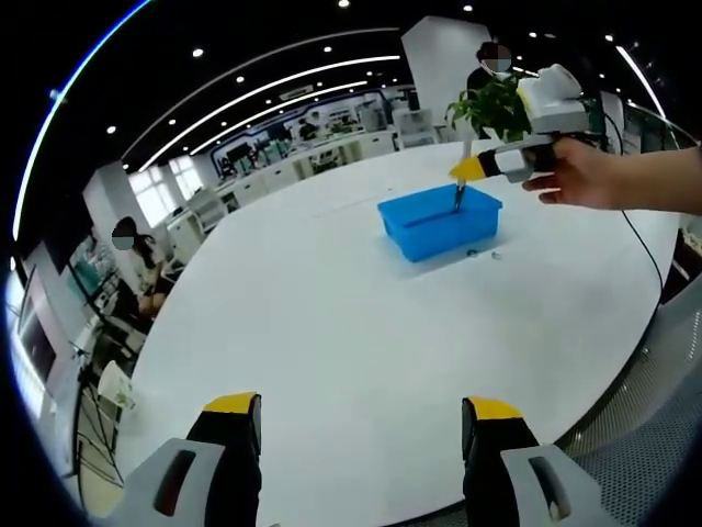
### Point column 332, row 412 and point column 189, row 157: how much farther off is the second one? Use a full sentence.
Relative to point column 332, row 412, point column 189, row 157 is further back by 367.7 centimeters.

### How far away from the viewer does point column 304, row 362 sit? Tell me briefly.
Point column 304, row 362 sits 23.1 centimeters from the camera.

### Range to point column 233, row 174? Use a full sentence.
In camera coordinates, point column 233, row 174 has a depth of 444.5 centimeters.

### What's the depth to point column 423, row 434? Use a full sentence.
The camera is separated from point column 423, row 434 by 14.9 centimeters.

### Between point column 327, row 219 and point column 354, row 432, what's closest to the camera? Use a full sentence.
Depth-wise, of point column 327, row 219 and point column 354, row 432, the nearer is point column 354, row 432.

